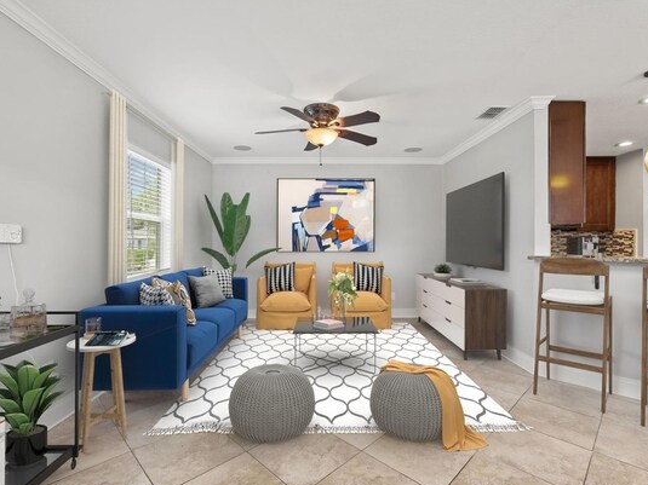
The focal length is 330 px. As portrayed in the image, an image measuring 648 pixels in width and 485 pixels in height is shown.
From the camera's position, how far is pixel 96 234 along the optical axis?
2.66 metres

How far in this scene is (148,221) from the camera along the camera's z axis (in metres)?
3.65

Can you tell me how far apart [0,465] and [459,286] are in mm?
3731

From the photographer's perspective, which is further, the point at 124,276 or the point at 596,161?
the point at 596,161

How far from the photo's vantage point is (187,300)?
3027 mm

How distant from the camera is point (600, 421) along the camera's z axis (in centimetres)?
218

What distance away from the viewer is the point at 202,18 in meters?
2.03

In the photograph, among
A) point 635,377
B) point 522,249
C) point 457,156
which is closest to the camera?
point 635,377

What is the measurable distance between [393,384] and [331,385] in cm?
88

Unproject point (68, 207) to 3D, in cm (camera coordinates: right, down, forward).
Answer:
(-184, -25, 238)

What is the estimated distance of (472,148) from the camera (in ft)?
14.3

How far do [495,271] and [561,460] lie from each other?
2292 millimetres

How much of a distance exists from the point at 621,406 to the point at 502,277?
153 cm

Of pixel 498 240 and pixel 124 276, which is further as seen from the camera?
pixel 498 240

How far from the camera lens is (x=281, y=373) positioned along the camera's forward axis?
2.05m

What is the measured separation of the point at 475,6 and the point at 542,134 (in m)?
1.69

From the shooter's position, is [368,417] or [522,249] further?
[522,249]

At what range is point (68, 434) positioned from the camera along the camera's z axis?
2.07 metres

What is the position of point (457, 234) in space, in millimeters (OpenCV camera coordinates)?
(1880, -118, 4605)

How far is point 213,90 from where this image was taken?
296 cm

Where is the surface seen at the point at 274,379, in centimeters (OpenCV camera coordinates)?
(-30, 83, 198)

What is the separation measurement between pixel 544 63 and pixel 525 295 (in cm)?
205

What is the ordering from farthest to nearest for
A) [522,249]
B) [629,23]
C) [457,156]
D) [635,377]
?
1. [457,156]
2. [522,249]
3. [635,377]
4. [629,23]
